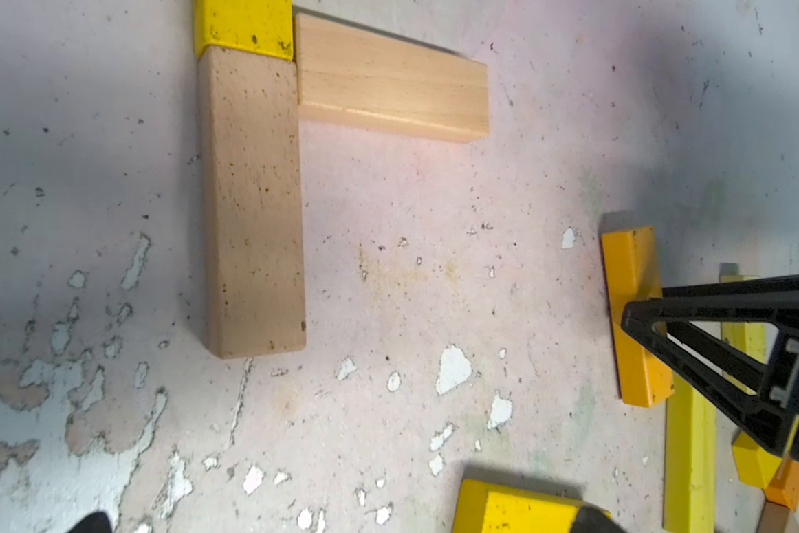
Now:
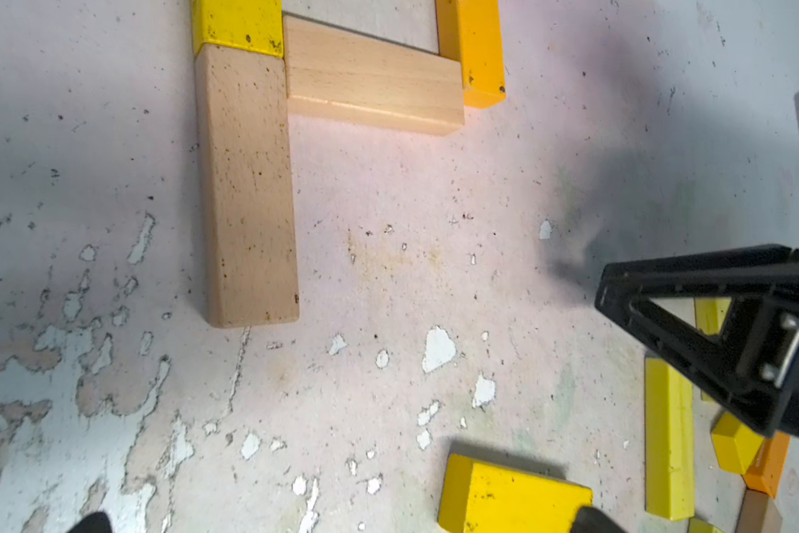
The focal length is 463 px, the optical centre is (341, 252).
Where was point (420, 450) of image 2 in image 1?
[432, 476]
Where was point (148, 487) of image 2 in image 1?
[144, 527]
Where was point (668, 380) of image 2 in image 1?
[691, 395]
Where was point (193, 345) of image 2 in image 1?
[192, 375]
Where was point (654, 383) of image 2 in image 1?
[677, 397]
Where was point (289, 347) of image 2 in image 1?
[295, 373]
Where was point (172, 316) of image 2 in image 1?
[170, 344]
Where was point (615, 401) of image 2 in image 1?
[636, 416]
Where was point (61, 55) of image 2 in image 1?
[46, 60]
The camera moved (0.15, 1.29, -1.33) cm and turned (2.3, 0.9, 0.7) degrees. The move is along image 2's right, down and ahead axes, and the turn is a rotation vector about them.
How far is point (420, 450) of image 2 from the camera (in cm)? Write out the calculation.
In image 1: (432, 476)
Lens distortion: small, but non-square pixels can throw off triangulation
Estimated depth ≈ 20.1 cm
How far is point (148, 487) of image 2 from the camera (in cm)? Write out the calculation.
In image 1: (144, 527)
Lens distortion: small, but non-square pixels can throw off triangulation
Estimated depth ≈ 14.6 cm
